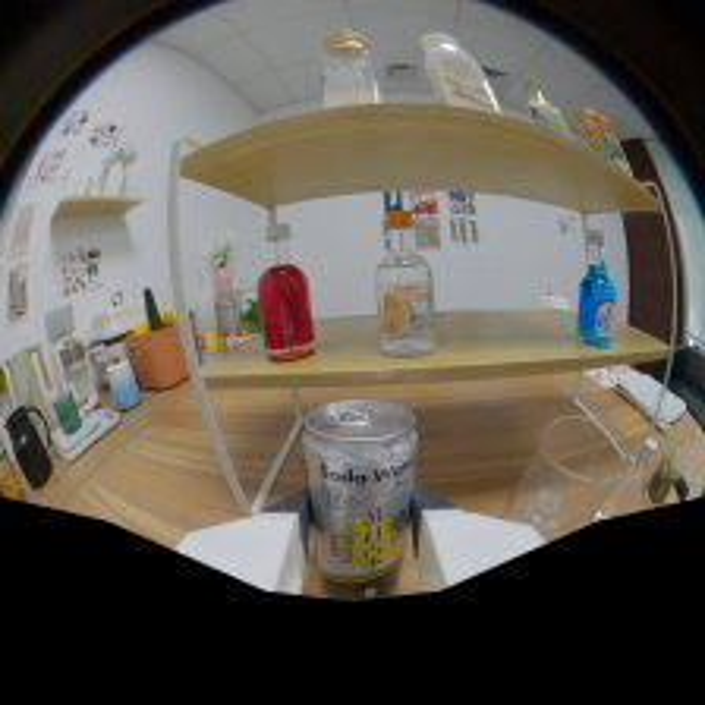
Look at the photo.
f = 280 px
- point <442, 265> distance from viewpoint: 184.2 centimetres.
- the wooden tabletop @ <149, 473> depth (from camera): 27.6 centimetres.
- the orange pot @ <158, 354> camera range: 53.3 centimetres.
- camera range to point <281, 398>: 50.4 centimetres.
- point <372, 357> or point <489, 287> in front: Point <372, 357>.
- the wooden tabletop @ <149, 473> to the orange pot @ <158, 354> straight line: 35.2 centimetres.
